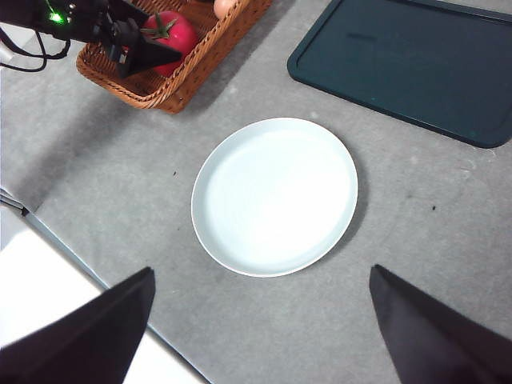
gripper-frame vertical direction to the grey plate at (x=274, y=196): down
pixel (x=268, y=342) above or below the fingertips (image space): below
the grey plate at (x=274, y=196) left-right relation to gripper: right
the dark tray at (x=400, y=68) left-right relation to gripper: right
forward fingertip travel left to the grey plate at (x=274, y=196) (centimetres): 26.7
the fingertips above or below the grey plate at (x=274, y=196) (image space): below
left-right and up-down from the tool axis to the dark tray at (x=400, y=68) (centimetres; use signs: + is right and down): [15.9, -5.3]
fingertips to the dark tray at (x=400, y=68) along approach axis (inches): 13.2
